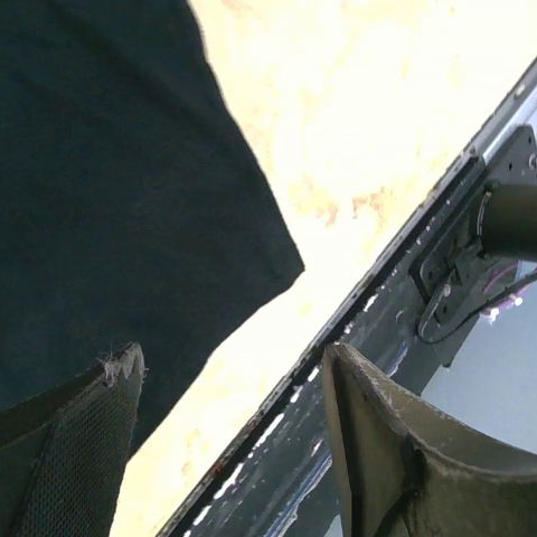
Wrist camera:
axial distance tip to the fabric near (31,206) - 7.6 cm
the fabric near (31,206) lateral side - left
